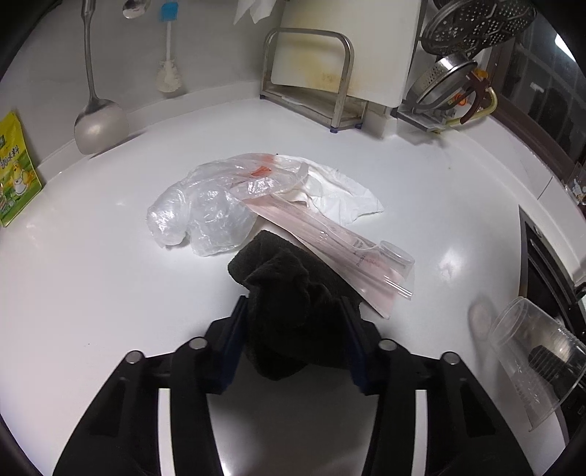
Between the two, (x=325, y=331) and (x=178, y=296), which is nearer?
(x=325, y=331)

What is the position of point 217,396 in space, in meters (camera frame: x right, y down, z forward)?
(-0.043, 0.087, 0.102)

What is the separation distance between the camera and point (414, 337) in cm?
13.8

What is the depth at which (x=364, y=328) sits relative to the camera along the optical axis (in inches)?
3.45

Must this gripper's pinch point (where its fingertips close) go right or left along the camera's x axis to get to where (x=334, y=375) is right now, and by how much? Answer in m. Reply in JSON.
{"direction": "right", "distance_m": 0.025}

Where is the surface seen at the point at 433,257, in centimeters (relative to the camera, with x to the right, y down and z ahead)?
(13.6, 1.2, 18.8)

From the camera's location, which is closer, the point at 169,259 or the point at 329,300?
the point at 329,300

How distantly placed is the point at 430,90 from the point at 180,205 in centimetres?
38.3

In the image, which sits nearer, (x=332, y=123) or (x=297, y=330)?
(x=297, y=330)

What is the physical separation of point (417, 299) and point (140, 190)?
28.8 cm

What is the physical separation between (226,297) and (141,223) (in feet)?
0.370

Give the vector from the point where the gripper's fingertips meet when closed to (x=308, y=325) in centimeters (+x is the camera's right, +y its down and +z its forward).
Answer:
(0.8, 0.4, -2.6)

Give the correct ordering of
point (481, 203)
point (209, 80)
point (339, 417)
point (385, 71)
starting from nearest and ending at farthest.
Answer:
point (339, 417) → point (385, 71) → point (481, 203) → point (209, 80)

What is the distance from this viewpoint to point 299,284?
107 mm

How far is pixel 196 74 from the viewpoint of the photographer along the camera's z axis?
29.5 cm

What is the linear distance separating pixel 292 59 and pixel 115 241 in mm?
396

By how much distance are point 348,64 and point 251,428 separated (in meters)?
0.393

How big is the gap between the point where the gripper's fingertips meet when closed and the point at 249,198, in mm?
77

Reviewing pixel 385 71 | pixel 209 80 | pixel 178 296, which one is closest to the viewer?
pixel 178 296

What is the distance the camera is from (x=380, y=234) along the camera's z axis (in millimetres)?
196

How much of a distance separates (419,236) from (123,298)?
268mm

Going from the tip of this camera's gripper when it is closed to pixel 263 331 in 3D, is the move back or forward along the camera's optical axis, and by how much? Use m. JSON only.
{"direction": "back", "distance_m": 0.031}

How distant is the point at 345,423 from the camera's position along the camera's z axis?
0.099 m

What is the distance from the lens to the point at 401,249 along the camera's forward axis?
0.620ft

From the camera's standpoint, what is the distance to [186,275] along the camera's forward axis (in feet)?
0.485

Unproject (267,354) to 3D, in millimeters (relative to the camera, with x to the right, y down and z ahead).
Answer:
(-13, 54, 101)

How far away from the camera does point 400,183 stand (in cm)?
25.8
